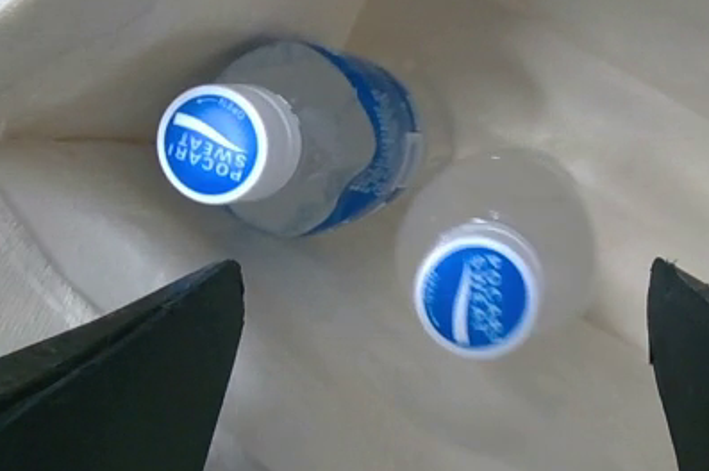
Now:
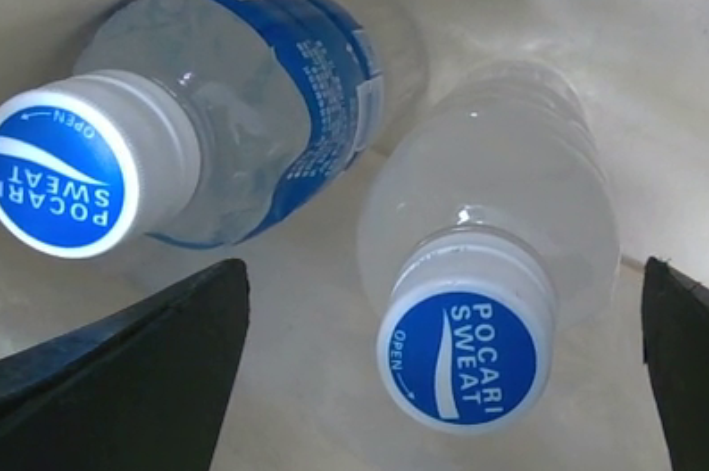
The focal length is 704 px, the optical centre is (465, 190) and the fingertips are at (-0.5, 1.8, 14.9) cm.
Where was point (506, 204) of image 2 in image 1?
[512, 215]
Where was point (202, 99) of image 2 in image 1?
[303, 117]
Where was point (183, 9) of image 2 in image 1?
[297, 55]
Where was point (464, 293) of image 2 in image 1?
[482, 248]
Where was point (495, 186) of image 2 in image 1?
[505, 203]
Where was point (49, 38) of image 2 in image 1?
[204, 54]
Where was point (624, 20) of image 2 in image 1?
[618, 123]
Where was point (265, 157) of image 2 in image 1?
[338, 167]
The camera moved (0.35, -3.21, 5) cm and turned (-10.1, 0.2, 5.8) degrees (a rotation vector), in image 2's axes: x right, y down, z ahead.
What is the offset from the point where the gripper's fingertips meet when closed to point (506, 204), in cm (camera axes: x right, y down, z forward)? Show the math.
Same point in image 1: (512, 215)
Lens distortion: small
With the camera's turn undone = (512, 215) rotated by (10.1, -0.2, -5.8) degrees = (506, 86)
Disparity in y = 86 − 204 = -118 px
Pixels from centre = 86 − 190 = -104 px
Depth = (focal length × move down − pixels from centre × move ahead) / disparity = (704 × (-3.21) − (-104) × 5) / (-118) = (-2259.84 − (-520)) / (-118) = -1739.84 / (-118) = 14.7 cm
Right of the camera = (x − centre x) × depth / focal length = (506 − 465) × 14.7 / 704 = 0.9 cm
Down from the camera = (y − centre y) × depth / focal length = (204 − 190) × 14.7 / 704 = 0.3 cm
From the fingertips = (right, down, depth) − fingertips = (0.9, 0.3, 14.7) − (-0.5, 1.8, 14.9) = (1.4, -1.5, -0.2) cm
Between the fingers? maybe
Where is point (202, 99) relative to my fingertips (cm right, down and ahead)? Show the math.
Same point in image 1: (303, 117)
Lens distortion: small
With the camera's turn undone = (303, 117) rotated by (10.1, -0.2, -5.8) degrees = (282, 6)
Disparity in y = 6 − 99 = -93 px
Pixels from centre = 6 − 190 = -184 px
Depth = (focal length × move down − pixels from centre × move ahead) / disparity = (704 × (-3.21) − (-184) × 5) / (-93) = (-2259.84 − (-920)) / (-93) = -1339.84 / (-93) = 14.4 cm
Right of the camera = (x − centre x) × depth / focal length = (202 − 465) × 14.4 / 704 = -5.4 cm
Down from the camera = (y − centre y) × depth / focal length = (99 − 190) × 14.4 / 704 = -1.9 cm
From the fingertips = (right, down, depth) − fingertips = (-5.4, -1.9, 14.4) − (-0.5, 1.8, 14.9) = (-4.9, -3.7, -0.5) cm
Between the fingers? no
